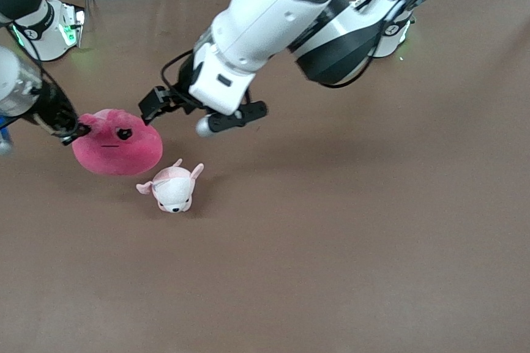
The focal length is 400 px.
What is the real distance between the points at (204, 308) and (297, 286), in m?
0.242
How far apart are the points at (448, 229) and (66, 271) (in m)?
1.025
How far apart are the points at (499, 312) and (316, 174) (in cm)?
56.0
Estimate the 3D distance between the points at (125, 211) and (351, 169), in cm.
64.7
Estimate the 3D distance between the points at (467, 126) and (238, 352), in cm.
92.0
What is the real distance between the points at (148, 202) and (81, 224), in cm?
19.2
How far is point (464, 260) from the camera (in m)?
1.051
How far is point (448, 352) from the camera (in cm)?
97.3
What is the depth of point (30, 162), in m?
1.175
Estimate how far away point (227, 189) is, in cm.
113.1
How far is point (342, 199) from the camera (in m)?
1.117
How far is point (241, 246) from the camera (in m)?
1.071
